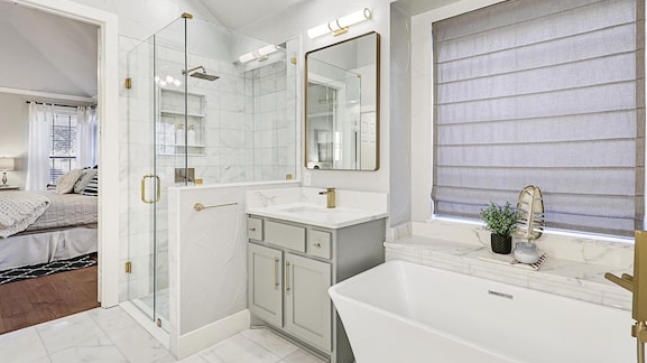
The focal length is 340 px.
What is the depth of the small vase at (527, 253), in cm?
181.6
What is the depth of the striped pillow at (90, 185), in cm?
486.7
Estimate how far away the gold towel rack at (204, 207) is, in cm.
224.2
